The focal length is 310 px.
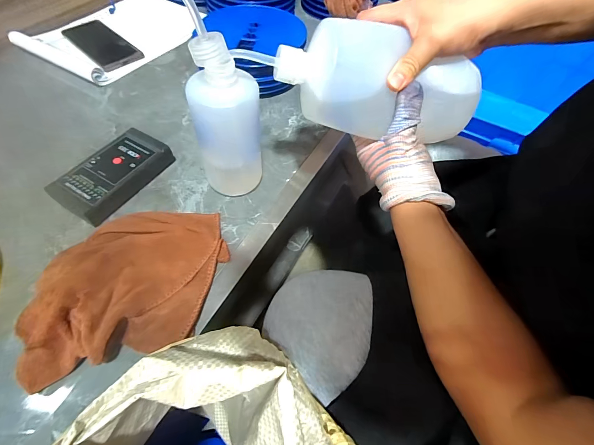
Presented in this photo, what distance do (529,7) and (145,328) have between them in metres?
0.445

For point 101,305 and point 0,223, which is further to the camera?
point 0,223

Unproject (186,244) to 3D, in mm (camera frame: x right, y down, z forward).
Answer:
(-122, 24, 341)

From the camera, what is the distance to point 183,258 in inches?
13.28

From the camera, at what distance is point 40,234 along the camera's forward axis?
13.87 inches

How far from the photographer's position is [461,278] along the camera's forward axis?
261 mm

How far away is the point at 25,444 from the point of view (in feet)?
0.801

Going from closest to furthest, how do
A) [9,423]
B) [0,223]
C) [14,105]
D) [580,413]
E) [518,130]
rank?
[580,413], [9,423], [0,223], [14,105], [518,130]

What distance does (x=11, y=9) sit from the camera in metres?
0.518

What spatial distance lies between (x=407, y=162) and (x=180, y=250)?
0.256 meters

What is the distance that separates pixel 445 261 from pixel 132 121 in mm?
460

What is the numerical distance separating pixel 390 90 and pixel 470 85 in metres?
0.082

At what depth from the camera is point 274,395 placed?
0.720ft

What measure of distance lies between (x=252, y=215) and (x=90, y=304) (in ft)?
0.606

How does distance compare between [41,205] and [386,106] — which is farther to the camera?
[41,205]

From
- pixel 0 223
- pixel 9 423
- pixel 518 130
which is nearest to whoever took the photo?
pixel 9 423

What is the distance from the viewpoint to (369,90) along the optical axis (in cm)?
28.6

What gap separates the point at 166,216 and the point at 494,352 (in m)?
0.339

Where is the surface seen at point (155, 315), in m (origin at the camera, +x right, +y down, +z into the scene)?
(-0.132, 0.088, 0.290)

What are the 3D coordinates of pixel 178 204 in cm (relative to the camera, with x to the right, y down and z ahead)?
(-14.8, -2.3, 38.3)

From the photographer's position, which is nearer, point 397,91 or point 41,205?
point 397,91

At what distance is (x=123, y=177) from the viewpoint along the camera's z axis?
0.365 metres

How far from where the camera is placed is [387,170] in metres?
0.312
